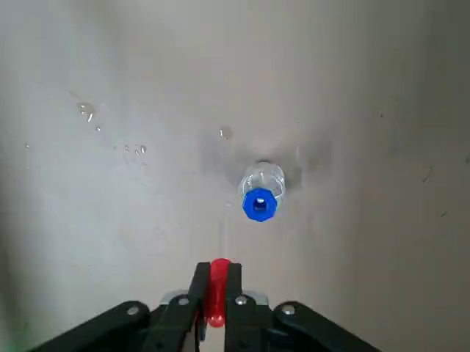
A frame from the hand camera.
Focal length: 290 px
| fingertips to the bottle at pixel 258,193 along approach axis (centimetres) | 14.2 |
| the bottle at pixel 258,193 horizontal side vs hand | right |
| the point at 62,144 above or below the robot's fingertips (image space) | above |
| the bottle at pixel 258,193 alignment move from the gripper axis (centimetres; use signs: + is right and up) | [3.2, 2.1] |
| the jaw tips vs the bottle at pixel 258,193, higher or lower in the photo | lower |
